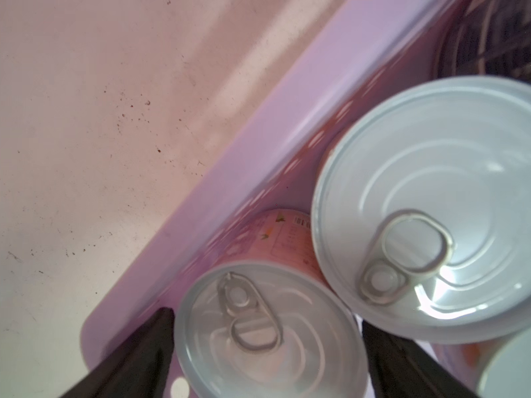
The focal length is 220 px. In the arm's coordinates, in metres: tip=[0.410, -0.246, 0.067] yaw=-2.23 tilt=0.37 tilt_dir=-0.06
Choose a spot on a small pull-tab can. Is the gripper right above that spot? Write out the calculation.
Small pull-tab can: pixel (292, 362)
Spot straight below the gripper: (267, 321)
Error right in the image ~ 0.013 m
Error up in the image ~ -0.008 m
Image right, in the arm's axes = (cos(yaw), sin(yaw)) = (cos(-2.23), sin(-2.23)) = (-0.612, -0.790)
Image up, in the arm's axes = (-sin(yaw), cos(yaw)) = (0.790, -0.612)
Move = error right * image right + error up * image up = 0.013 * (-0.612, -0.790) + (-0.008) * (0.790, -0.612) = (-0.014, -0.005) m
Target = tip + move = (0.410, -0.246) + (-0.014, -0.005) = (0.396, -0.251) m
Length of the move = sqrt((-0.014)**2 + (-0.005)**2) = 0.015 m
Lined up (within 0.02 m)? 0.015 < 0.02, so yes
